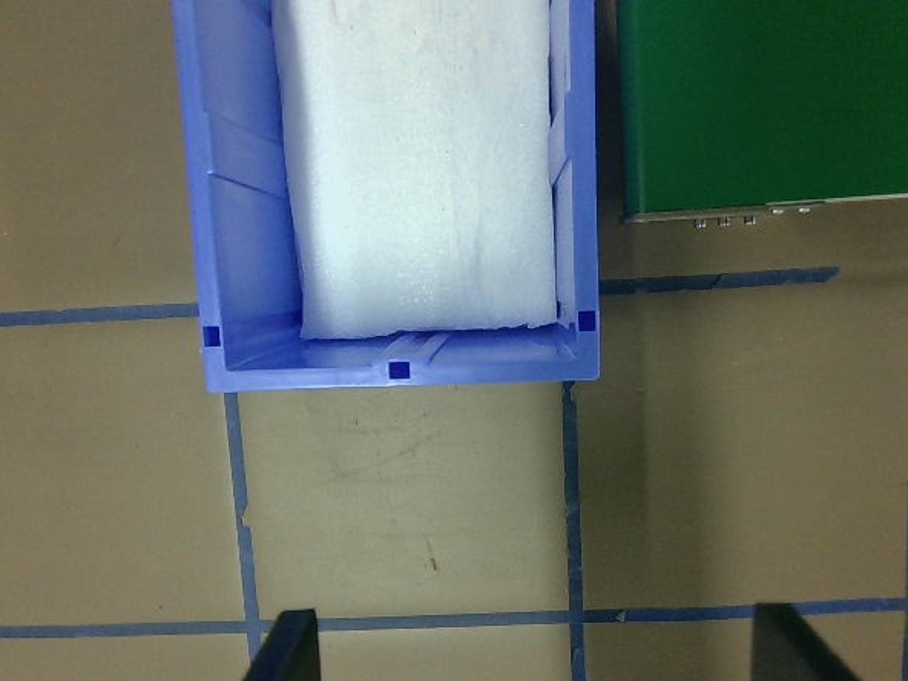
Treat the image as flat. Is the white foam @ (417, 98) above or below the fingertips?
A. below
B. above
B.
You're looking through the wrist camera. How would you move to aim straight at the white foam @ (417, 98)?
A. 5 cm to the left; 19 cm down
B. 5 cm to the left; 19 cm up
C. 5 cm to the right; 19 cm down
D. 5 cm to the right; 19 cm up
B.
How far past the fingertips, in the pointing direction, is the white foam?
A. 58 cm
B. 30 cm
B.
